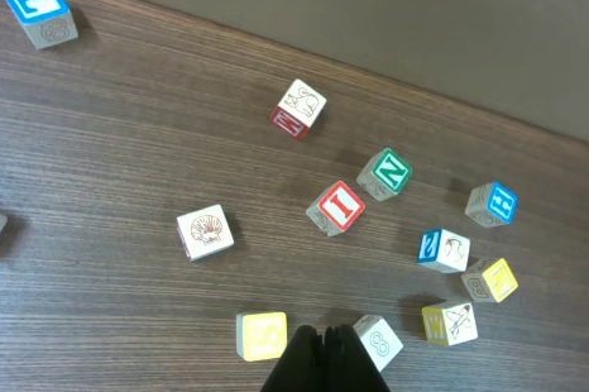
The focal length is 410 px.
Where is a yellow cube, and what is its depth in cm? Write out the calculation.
Position in the image: (488, 280)
Endpoints: (469, 292), (510, 269)
Span in the image = sqrt((510 - 469)^2 + (292 - 269)^2) = 47 px
Physical span: about 4.1 cm
Distance = focal length * physical span / span in the image = 410 * 4.1 / 47 = 35.8 cm
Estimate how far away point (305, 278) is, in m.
0.328
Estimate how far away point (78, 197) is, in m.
0.283
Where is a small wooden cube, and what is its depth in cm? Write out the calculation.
Position in the image: (261, 326)
Endpoints: (260, 314), (263, 359)
Span in the image = sqrt((263 - 260)^2 + (359 - 314)^2) = 45 px
Physical span: about 3.0 cm
Distance = focal length * physical span / span in the image = 410 * 3.0 / 45 = 27.3 cm
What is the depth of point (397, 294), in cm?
35.3
